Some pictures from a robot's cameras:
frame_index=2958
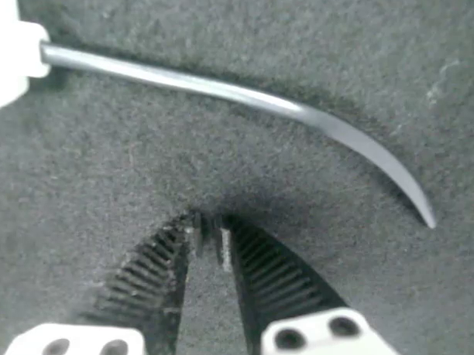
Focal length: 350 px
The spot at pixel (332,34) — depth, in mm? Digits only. 96
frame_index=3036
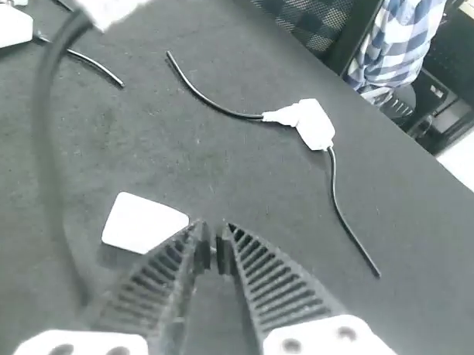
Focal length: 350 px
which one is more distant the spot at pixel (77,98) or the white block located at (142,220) spot at pixel (77,98)
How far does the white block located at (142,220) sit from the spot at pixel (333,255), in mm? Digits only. 156
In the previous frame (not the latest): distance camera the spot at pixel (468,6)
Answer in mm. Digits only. 90
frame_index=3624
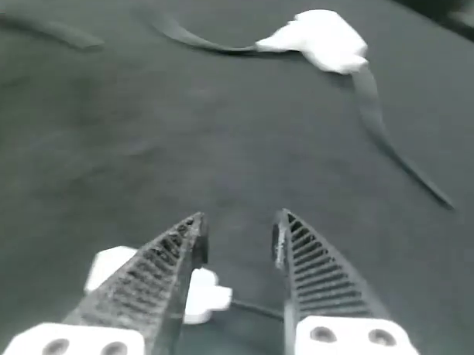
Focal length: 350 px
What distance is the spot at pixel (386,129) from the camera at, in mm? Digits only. 268
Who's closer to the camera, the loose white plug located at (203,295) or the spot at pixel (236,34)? loose white plug located at (203,295)
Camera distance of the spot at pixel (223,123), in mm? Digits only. 247
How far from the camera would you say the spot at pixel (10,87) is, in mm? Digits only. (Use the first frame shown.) 103
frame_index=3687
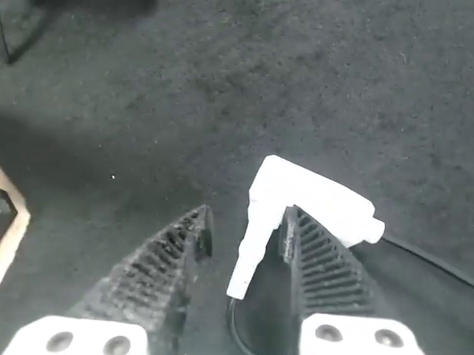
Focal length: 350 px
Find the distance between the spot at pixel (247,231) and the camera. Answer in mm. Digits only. 154
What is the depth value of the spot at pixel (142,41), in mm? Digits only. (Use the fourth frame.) 200
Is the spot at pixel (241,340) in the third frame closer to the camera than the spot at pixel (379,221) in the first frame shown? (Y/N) N
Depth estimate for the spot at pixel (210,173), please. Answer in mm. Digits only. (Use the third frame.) 224
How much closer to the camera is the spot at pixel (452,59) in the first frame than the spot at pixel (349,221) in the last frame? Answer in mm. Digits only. 51
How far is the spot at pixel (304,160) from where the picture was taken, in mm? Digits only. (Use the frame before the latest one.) 240
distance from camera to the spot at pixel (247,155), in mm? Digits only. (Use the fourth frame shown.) 180
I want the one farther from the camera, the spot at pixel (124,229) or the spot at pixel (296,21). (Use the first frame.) spot at pixel (124,229)
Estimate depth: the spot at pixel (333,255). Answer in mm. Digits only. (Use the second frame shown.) 292
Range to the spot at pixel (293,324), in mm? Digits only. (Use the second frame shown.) 80
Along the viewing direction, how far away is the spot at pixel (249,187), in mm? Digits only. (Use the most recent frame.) 175
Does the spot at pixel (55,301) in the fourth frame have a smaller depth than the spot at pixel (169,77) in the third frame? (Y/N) Y
